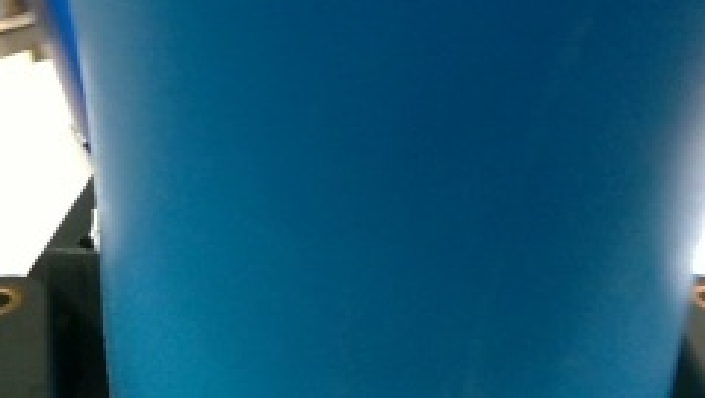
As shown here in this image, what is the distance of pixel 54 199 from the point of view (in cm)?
39.2

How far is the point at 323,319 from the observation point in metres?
0.05

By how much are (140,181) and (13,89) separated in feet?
1.79

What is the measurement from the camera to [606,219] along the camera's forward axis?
0.157 feet

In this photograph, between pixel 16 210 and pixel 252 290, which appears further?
pixel 16 210

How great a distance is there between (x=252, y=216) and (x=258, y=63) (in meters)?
0.01

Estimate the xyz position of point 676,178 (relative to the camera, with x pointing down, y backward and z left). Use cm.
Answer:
(-0.2, -4.8, -2.2)

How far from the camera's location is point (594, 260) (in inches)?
1.95

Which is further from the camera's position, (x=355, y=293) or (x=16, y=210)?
(x=16, y=210)

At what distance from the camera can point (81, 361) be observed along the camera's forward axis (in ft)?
0.26

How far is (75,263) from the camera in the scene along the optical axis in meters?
0.08

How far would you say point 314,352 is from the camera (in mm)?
51

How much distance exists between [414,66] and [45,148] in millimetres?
461

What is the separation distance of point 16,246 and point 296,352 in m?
0.36

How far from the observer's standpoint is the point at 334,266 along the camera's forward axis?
0.05 metres

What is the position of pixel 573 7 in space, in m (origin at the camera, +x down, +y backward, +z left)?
(-0.011, -0.038, -0.013)

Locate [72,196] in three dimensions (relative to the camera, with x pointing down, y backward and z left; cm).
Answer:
(-0.1, -39.6, 18.1)

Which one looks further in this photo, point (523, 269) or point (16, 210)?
point (16, 210)

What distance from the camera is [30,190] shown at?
0.40 m
